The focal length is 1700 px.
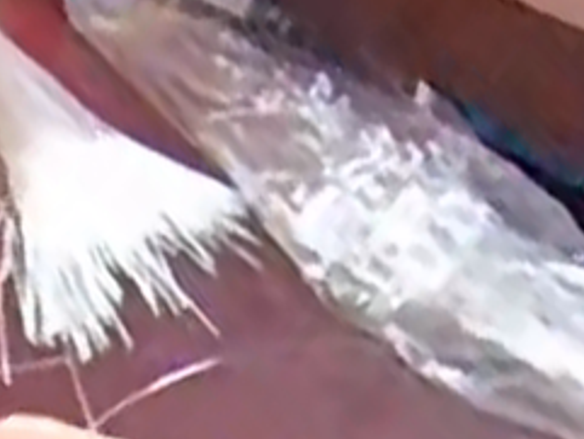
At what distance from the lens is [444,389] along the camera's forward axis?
603 millimetres

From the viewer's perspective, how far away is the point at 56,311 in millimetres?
669

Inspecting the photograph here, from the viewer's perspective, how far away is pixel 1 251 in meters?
0.71

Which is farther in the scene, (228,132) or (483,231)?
(228,132)

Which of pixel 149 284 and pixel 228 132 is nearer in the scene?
pixel 149 284

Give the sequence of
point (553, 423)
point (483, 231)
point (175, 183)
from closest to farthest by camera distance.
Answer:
point (553, 423)
point (483, 231)
point (175, 183)

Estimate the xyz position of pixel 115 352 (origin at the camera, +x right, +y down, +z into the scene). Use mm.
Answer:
(-67, 51, 647)

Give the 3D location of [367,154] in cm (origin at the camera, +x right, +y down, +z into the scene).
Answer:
(3.3, -2.9, 74.7)

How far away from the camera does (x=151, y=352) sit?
2.114 ft

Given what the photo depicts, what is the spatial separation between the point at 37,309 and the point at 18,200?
0.284 ft

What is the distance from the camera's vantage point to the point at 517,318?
24.16 inches

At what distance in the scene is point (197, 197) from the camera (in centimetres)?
73.2

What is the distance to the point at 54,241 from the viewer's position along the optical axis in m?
0.71

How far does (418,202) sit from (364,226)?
0.090 feet

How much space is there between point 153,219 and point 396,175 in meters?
0.10

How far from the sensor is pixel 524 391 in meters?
0.59

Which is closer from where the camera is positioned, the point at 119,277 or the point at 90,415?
the point at 90,415

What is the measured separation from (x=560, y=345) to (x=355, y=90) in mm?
226

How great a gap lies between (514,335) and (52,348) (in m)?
0.18

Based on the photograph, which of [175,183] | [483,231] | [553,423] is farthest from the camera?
[175,183]

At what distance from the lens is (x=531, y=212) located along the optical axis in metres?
0.69

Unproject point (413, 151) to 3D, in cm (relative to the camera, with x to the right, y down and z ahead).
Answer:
(5.3, -2.9, 74.0)
